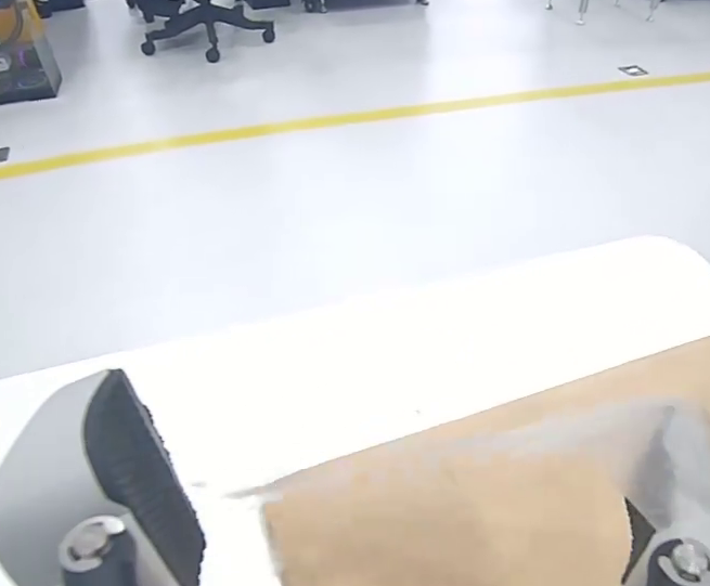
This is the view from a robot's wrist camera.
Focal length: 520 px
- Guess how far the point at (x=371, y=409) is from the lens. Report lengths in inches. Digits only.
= 16.4
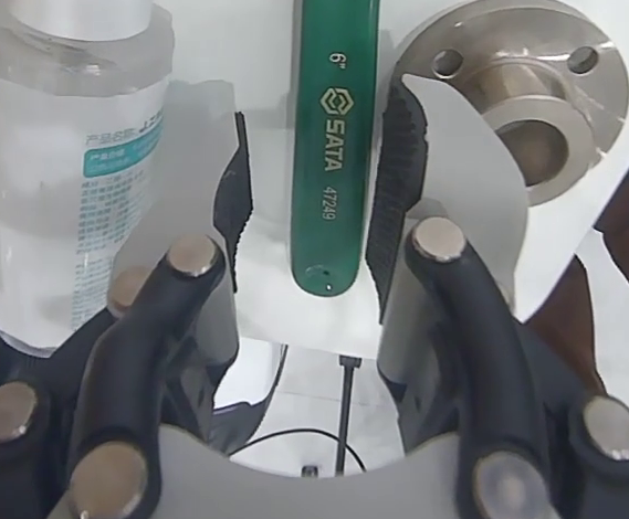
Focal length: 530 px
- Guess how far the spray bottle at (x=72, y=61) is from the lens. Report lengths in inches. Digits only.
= 3.6
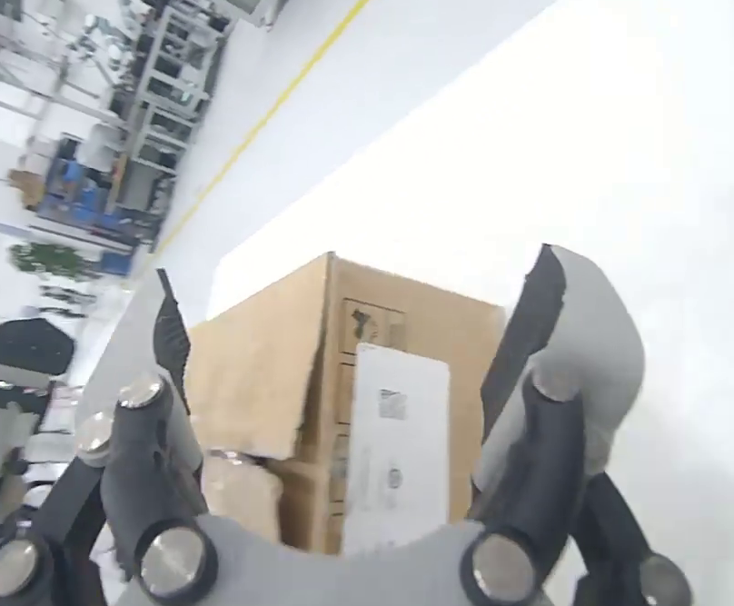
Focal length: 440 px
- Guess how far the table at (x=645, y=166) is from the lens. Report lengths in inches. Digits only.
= 10.7
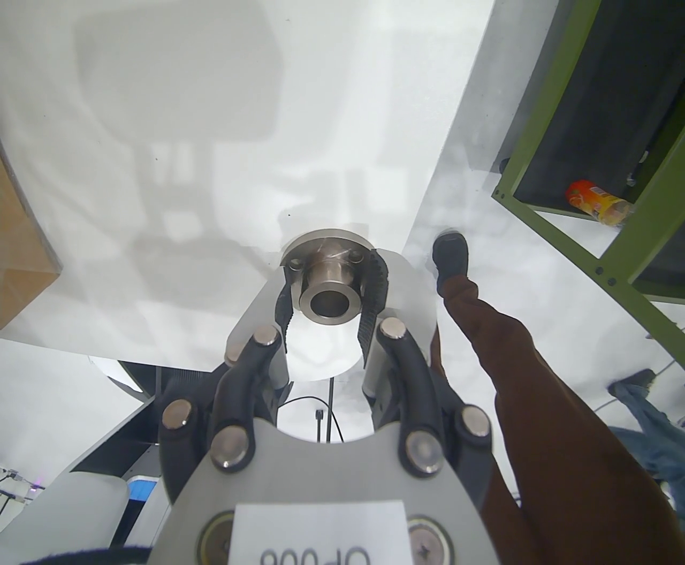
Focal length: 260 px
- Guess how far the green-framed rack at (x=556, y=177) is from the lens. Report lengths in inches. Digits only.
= 22.9
